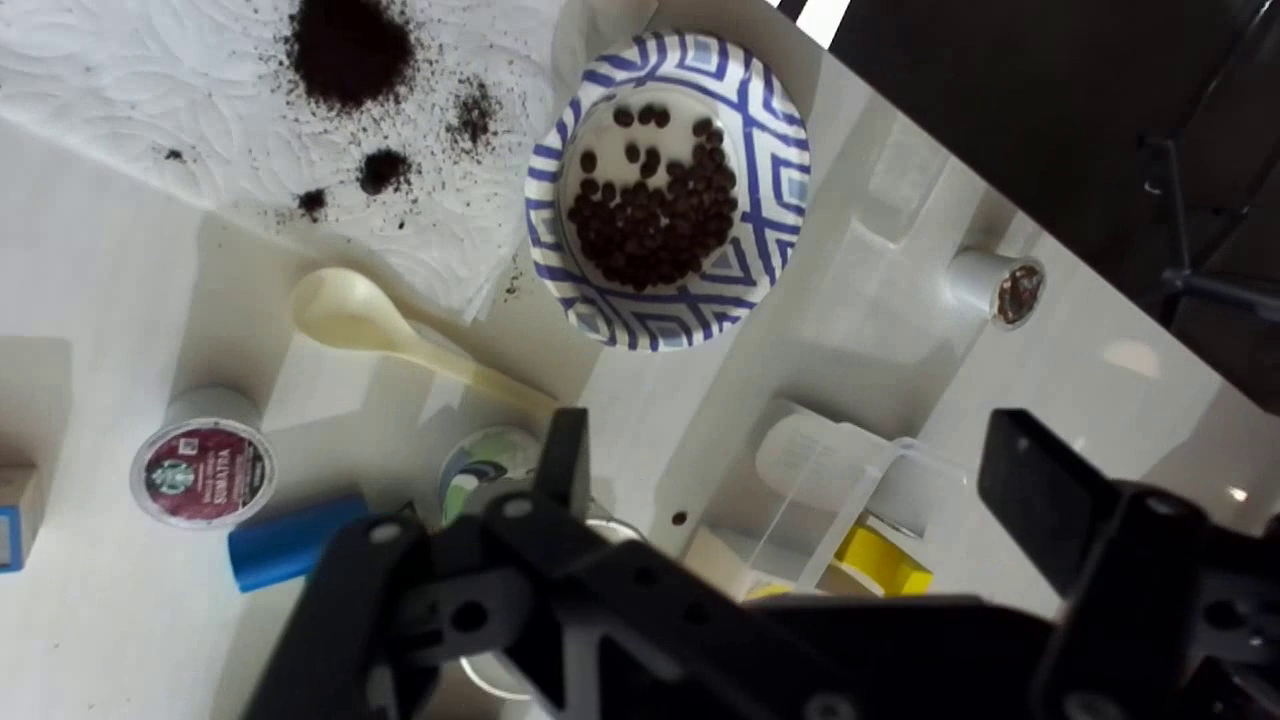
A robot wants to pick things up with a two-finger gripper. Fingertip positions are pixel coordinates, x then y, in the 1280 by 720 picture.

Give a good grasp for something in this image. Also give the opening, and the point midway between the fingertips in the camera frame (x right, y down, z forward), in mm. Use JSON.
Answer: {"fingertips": [[936, 292], [1030, 247]], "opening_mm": 81, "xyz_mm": [221, -61, 481]}

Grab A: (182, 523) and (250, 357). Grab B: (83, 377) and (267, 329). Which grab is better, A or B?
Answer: A

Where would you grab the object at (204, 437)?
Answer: [[108, 436], [301, 448]]

